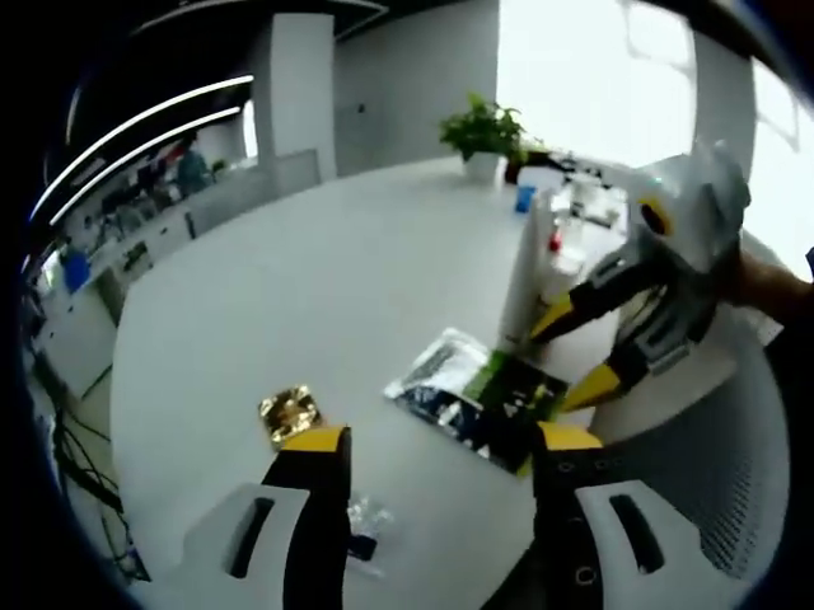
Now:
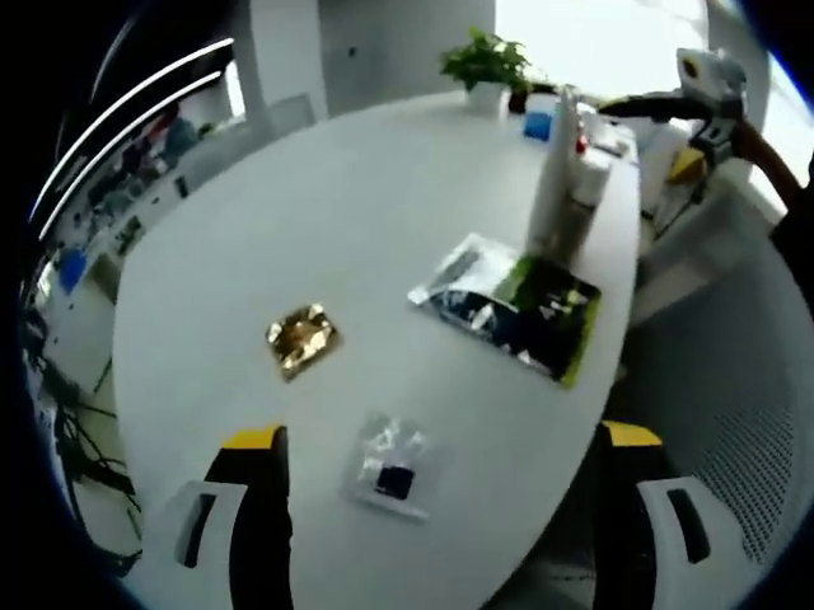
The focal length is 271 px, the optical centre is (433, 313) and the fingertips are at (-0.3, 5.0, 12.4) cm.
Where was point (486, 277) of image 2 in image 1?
[457, 375]
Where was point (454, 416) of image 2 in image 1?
[416, 499]
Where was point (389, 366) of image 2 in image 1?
[363, 452]
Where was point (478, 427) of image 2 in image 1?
[436, 510]
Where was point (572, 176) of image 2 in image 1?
[542, 278]
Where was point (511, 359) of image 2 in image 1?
[472, 453]
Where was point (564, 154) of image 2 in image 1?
[533, 260]
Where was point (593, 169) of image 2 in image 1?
[561, 273]
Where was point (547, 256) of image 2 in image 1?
[517, 353]
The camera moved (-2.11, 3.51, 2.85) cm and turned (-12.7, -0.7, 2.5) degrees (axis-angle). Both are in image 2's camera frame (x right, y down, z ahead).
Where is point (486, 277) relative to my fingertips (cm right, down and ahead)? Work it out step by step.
Same point in image 1: (457, 375)
Lens distortion: small
With the camera's turn undone = (457, 375) rotated by (12.7, 0.7, -2.5) degrees = (461, 313)
Disparity in y = 313 - 277 = 36 px
Pixels from centre = 313 - 313 = 0 px
Depth = (focal length * move down - pixels from centre * move ahead) / disparity = (271 * 3.51 - 0 * 2.85) / 36 = (951.21 - 0) / 36 = 951.21 / 36 = 26.4 cm
Right of the camera = (x - centre x) * depth / focal length = (486 - 433) * 26.4 / 271 = 5.2 cm
Down from the camera = (y - centre y) * depth / focal length = (277 - 313) * 26.4 / 271 = -3.5 cm
Offset = (right, down, depth) - fingertips = (5.2, -3.5, 26.4) - (-0.3, 5.0, 12.4) = (5.5, -8.5, 14.0) cm
Would closing now pinch that exact spot? no
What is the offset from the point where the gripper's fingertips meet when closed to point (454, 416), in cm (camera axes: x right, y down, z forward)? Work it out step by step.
Same point in image 1: (416, 499)
Lens distortion: too large to triangulate
Depth by eye ≈ 18.0 cm
Right of the camera ≈ 1.5 cm
Down from the camera ≈ 7.2 cm
Offset = (right, down, depth) - fingertips = (1.5, 7.2, 18.0) - (-0.3, 5.0, 12.4) = (1.8, 2.2, 5.6) cm
Would closing now pinch that exact spot? no
